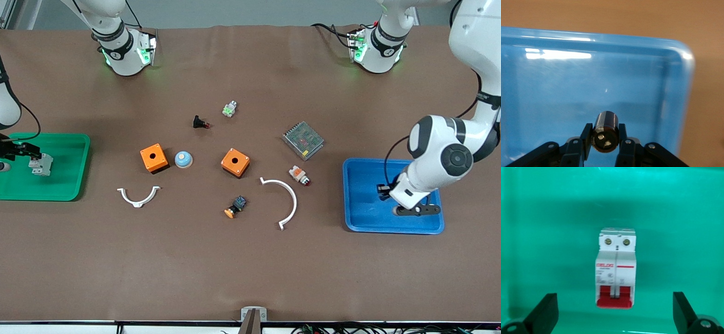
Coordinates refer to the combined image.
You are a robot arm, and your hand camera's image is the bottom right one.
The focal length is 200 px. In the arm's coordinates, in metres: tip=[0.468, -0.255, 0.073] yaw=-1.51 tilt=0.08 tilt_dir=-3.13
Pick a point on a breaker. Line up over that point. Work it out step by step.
Breaker: at (616, 267)
Spot straight below the gripper: (616, 287)
Offset right in the image ≈ 0.000 m
Offset up in the image ≈ 0.018 m
Image right, in the arm's axes = (cos(yaw), sin(yaw)) = (cos(-1.51), sin(-1.51)) = (0.061, -0.998)
Image up, in the arm's axes = (-sin(yaw), cos(yaw)) = (0.998, 0.061)
Move = offset right × image right + offset up × image up = 0.000 × (0.061, -0.998) + 0.018 × (0.998, 0.061) = (0.018, 0.001) m
New position = tip + move = (0.468, -0.255) + (0.018, 0.001) = (0.486, -0.254) m
Length of the move = √(0.018² + 0.001²) = 0.018 m
Lined up before moving (within 0.02 m)? 0.018 < 0.02, so yes
